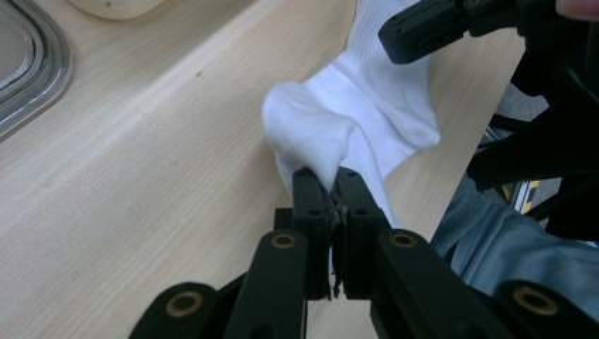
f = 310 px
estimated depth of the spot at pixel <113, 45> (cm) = 16.4
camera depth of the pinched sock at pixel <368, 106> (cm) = 21.9
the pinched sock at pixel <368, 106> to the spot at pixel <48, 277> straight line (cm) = 20.3
